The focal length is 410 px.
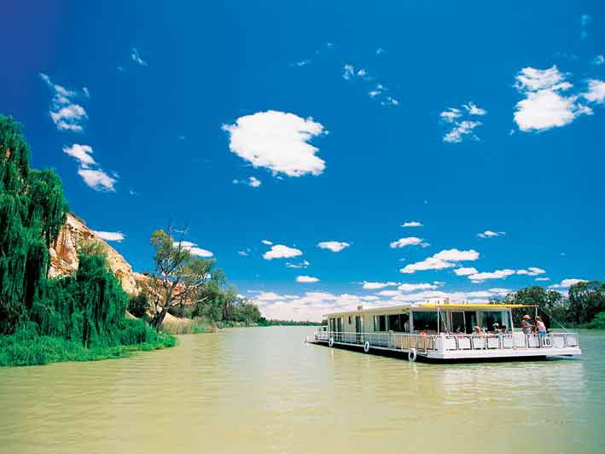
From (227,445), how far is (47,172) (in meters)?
20.0

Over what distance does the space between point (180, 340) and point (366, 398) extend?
39.3 meters

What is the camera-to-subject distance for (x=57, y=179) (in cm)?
2172

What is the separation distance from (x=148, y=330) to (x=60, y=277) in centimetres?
860

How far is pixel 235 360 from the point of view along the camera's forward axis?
24.4m

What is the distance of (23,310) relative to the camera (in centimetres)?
1975

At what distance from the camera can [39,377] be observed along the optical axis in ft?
50.8

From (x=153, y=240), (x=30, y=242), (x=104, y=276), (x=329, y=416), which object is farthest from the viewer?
(x=153, y=240)

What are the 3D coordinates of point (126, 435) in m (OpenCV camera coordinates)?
(-3.42, 4.06, 7.93)

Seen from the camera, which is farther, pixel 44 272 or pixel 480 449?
pixel 44 272

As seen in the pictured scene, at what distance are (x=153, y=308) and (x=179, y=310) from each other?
12.2 meters

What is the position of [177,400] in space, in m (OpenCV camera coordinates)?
(-3.51, 4.90, 11.53)

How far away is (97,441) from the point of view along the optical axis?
24.7ft

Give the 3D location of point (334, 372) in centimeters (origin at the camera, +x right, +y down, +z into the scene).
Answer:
(139, 646, 1831)

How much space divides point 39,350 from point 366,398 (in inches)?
648

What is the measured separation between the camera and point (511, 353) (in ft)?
68.1

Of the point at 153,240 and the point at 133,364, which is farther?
the point at 153,240

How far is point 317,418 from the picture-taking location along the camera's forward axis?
9.41 m

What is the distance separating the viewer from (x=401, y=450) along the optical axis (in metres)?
7.09

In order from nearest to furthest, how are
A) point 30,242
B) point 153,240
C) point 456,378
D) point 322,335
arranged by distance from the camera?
point 456,378 < point 30,242 < point 322,335 < point 153,240

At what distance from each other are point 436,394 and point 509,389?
2.64 metres

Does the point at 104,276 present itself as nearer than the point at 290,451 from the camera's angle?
No

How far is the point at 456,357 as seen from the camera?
20.0m
